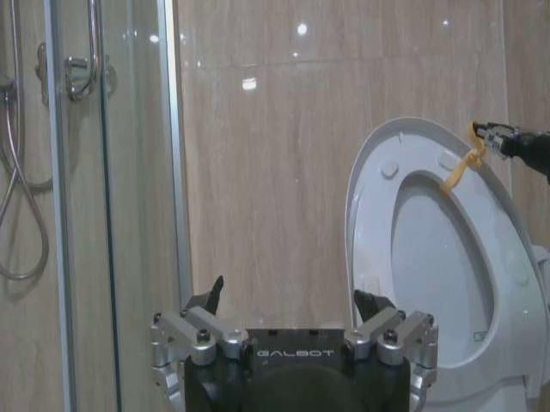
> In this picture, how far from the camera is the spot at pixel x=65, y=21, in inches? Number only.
16.9
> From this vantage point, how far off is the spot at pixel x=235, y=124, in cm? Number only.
90.4
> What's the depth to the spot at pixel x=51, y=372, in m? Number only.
0.827
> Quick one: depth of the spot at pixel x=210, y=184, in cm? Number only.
89.4
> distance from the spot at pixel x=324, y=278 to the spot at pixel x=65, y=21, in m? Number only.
0.766
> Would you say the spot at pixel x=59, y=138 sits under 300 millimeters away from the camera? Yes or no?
no
